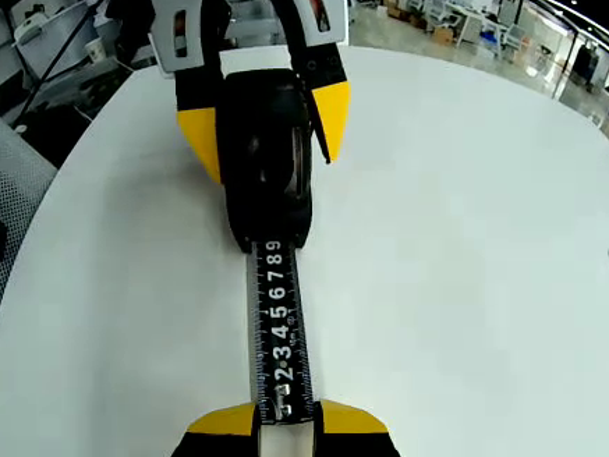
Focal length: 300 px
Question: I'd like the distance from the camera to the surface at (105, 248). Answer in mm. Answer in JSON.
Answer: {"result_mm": 169}

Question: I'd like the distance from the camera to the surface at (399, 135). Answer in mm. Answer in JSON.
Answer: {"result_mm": 249}

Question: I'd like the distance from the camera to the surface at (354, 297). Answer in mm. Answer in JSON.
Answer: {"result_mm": 154}

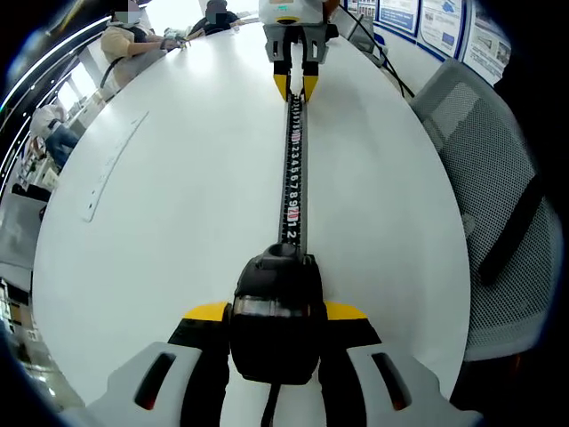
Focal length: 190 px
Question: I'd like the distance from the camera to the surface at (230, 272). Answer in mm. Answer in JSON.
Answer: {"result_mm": 167}

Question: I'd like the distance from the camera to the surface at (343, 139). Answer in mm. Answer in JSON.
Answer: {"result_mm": 221}

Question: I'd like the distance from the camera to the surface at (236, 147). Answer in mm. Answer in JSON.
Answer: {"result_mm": 230}

